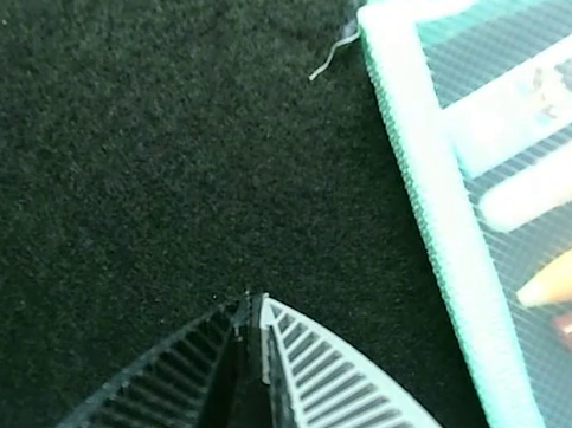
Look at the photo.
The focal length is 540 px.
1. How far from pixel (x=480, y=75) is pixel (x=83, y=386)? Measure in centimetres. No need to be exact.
12 centimetres
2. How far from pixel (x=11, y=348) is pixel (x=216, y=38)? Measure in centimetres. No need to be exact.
10 centimetres
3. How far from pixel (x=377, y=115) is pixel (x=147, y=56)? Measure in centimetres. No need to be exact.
6 centimetres
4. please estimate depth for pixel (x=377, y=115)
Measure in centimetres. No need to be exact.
13 centimetres
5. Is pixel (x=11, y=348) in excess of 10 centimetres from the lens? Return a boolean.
True
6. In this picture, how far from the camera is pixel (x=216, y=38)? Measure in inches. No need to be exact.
5 inches
